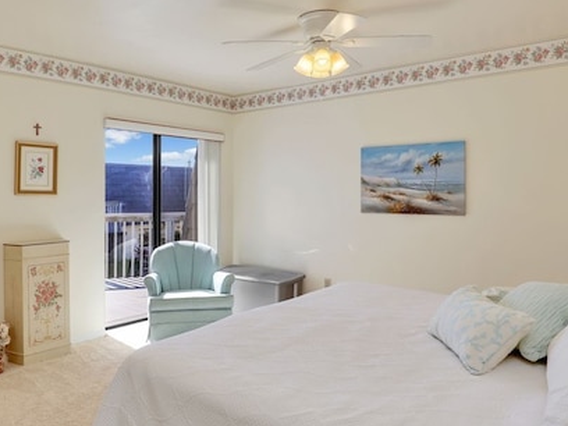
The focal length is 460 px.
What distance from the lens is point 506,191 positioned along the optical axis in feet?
11.8

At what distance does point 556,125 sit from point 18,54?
4.13 meters

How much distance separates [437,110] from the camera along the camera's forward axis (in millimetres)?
3890

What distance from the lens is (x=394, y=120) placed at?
4120 mm

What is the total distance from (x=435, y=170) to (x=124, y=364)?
2.96m

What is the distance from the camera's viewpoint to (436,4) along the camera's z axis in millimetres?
2660

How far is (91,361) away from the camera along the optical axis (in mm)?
3636

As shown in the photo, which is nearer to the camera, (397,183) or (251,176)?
(397,183)

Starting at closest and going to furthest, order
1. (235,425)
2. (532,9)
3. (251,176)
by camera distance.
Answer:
(235,425)
(532,9)
(251,176)

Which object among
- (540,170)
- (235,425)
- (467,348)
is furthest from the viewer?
(540,170)

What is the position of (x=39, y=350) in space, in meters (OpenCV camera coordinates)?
(-1.89, 1.06, 3.59)

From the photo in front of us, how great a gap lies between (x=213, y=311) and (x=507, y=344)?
2.63 meters

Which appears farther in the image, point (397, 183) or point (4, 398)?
point (397, 183)

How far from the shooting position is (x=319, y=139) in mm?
4613

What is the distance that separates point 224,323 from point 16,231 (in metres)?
2.32

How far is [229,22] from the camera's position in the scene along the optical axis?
9.56 feet

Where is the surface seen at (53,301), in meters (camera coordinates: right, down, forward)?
(-1.85, 0.70, 3.71)

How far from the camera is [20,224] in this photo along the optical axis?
3659 mm

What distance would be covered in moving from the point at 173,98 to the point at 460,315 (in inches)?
146

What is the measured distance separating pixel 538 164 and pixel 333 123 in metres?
1.85

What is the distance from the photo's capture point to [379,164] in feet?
13.8

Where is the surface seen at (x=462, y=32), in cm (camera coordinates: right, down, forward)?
(125, -126, 316)
